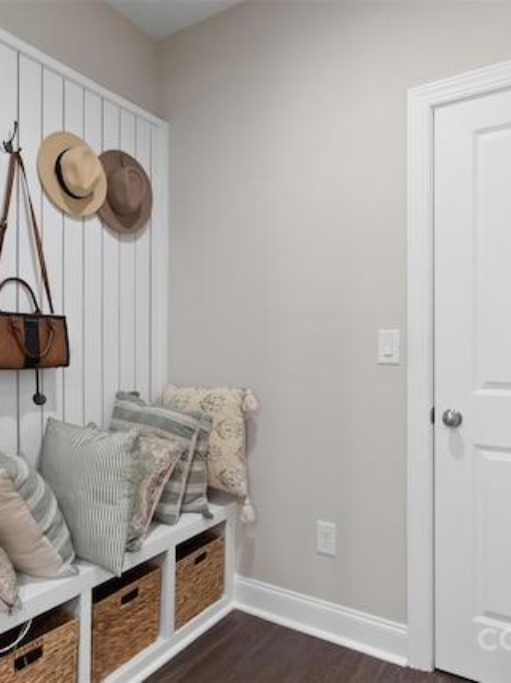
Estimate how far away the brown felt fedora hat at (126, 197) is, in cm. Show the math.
Edges: (123, 150), (122, 235)
Real size ≈ 36.4 cm
Apparent size = √((123 − 122)² + (235 − 150)²) = 85 px
Focal length ≈ 550 px
Depth = focal length × real size / apparent size = 550 × 36.4 / 85 = 235.5 cm
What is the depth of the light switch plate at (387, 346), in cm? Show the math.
Edges: (388, 329), (388, 364)
Real size ≈ 13.2 cm
Apparent size = 364 − 329 = 35 px
Depth = focal length × real size / apparent size = 550 × 13.2 / 35 = 207.4 cm
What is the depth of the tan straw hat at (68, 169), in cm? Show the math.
Edges: (71, 132), (71, 216)
Real size ≈ 32.2 cm
Apparent size = 216 − 132 = 84 px
Depth = focal length × real size / apparent size = 550 × 32.2 / 84 = 210.8 cm
